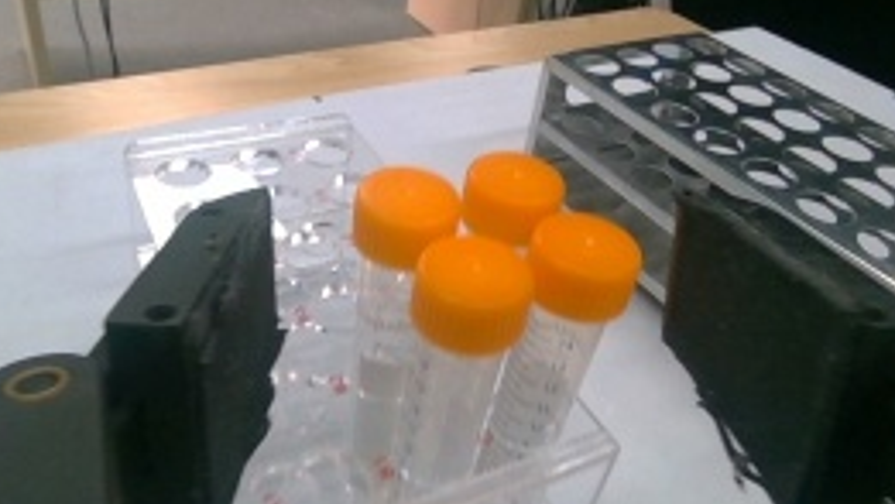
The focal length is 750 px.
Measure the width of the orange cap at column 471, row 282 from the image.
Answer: 2.0 centimetres
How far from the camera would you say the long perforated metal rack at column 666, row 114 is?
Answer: 29.5 centimetres
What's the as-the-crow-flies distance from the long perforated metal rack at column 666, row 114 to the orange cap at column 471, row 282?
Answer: 20.2 centimetres
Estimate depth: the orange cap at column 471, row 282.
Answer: 12.5 centimetres
